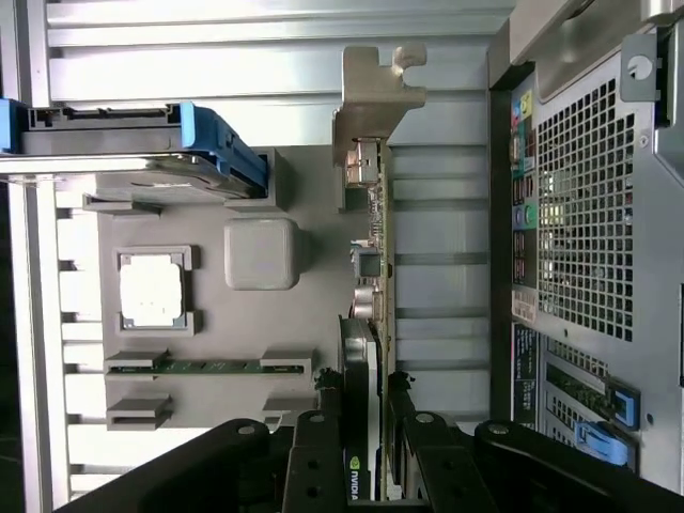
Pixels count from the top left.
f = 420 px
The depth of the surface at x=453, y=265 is 30.9 cm.
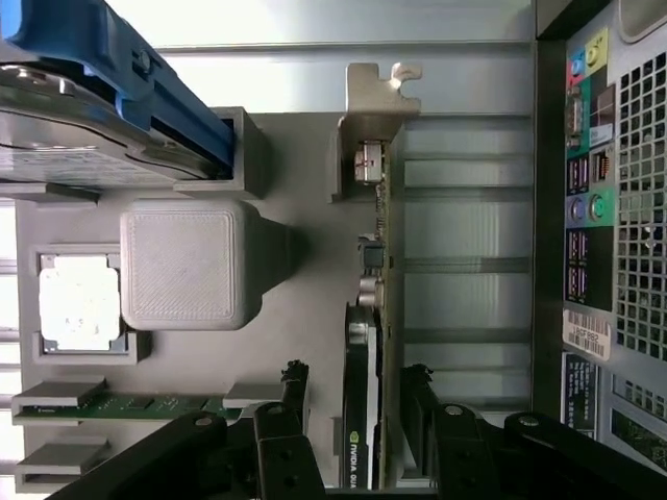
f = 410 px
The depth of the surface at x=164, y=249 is 8.6 cm.
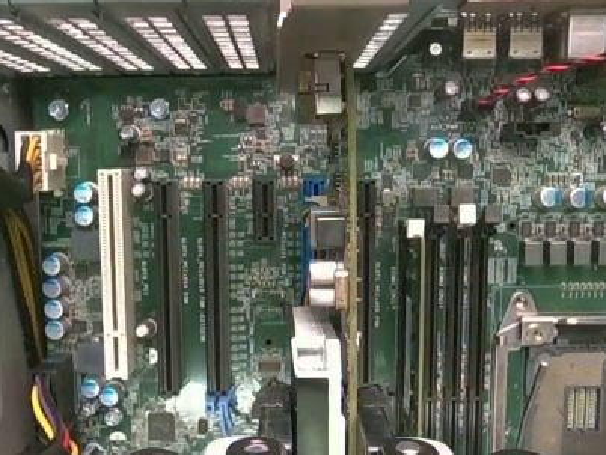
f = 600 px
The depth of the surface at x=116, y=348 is 23.8 cm.
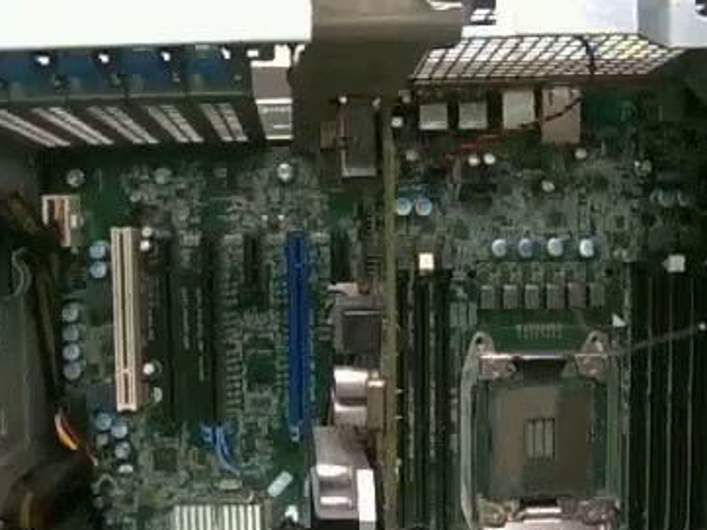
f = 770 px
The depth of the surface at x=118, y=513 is 36.1 cm.
